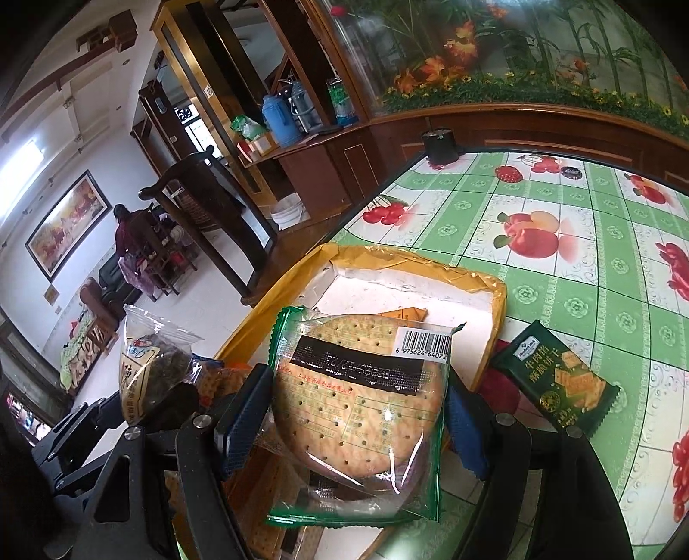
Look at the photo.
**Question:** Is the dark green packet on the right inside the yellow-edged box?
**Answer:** No, it is lying on the tablecloth beside the box.

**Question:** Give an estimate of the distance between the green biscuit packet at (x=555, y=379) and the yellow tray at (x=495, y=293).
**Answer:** 7 centimetres

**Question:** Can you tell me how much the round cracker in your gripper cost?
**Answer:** I can't tell its price from the photo

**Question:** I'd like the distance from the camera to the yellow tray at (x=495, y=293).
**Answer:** 16 centimetres

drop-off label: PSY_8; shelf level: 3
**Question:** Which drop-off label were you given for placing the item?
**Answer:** The drop-off label I was given is PSY_8.

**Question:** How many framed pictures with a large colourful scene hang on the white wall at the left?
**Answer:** Just one

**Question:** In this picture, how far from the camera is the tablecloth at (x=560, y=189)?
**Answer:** 25 centimetres

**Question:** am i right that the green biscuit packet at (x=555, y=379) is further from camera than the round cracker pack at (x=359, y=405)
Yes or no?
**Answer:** Yes

